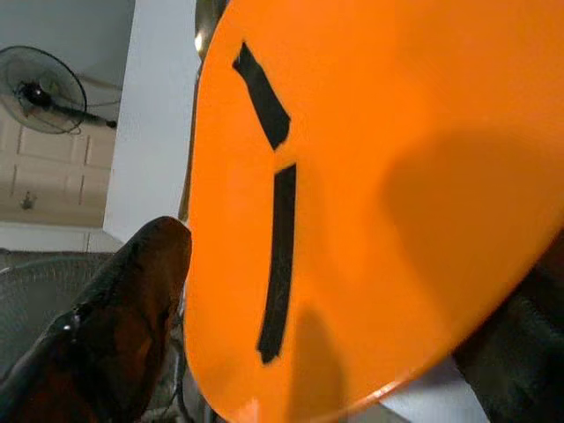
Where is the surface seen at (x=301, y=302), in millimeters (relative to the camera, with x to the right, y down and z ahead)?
(7, 33, 128)

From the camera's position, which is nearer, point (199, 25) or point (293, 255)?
point (293, 255)

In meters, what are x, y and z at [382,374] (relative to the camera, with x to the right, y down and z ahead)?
(0.022, 0.036, 0.079)

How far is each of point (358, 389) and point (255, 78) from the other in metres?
0.171

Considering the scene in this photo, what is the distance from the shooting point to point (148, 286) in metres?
0.072

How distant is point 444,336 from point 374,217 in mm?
42

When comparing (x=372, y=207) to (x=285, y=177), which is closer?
(x=372, y=207)

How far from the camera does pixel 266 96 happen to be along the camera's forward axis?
0.651 ft

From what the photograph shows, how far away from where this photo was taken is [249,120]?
0.206 metres

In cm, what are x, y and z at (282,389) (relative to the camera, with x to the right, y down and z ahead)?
(0.0, 6.1, 12.2)

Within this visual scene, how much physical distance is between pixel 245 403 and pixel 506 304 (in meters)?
0.106

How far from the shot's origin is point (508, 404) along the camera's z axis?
0.065 meters

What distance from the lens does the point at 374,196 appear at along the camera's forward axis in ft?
0.352

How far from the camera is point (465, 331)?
67mm

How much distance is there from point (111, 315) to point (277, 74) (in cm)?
15.9

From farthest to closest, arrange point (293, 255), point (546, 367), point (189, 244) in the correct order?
point (293, 255)
point (189, 244)
point (546, 367)

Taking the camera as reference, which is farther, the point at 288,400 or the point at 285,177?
the point at 285,177

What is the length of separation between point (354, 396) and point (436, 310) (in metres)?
0.028

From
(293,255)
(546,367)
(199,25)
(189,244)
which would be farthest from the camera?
(199,25)

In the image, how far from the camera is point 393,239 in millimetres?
97

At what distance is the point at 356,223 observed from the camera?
0.112 m

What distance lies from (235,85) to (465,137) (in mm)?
162

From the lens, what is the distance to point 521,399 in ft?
0.208
